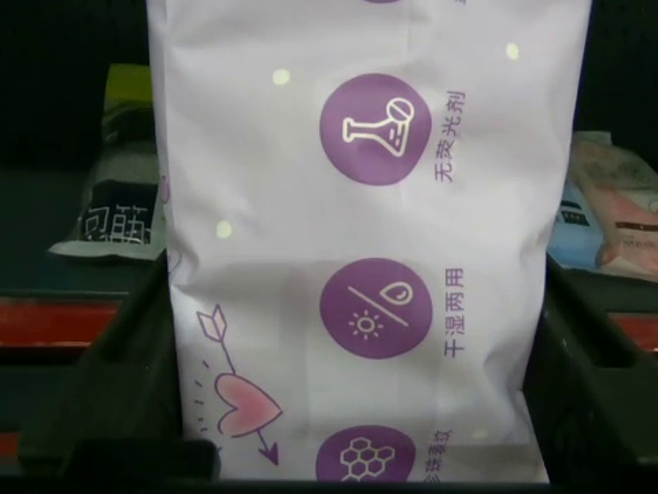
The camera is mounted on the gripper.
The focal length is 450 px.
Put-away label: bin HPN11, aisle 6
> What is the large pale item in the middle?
It is a soft plastic package with Chinese text on it.
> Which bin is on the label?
The label says bin HPN11.
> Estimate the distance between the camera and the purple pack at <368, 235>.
About 82mm.
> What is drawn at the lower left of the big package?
A pink heart with an arrow through it is drawn there.
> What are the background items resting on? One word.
Shelf
